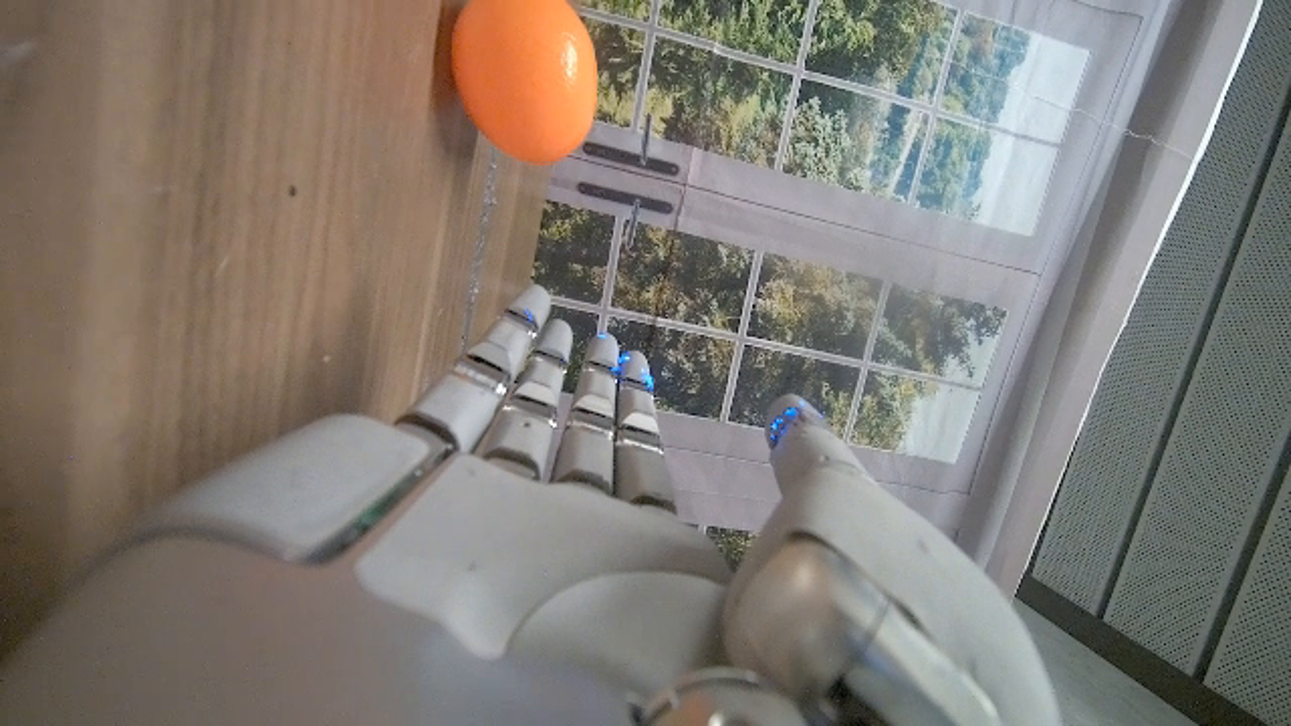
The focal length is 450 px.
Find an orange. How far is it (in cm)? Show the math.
Position in the image: (523, 75)
Edge pixels: (454, 82), (596, 82)
Span in the image = 596 - 454 = 142 px
Real span ~ 6.9 cm
Distance from the camera = focal length * real span / span in the image = 450 * 6.9 / 142 = 21.9 cm
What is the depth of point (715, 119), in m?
0.605
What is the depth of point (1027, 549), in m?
0.768
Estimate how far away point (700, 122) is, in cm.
60.3
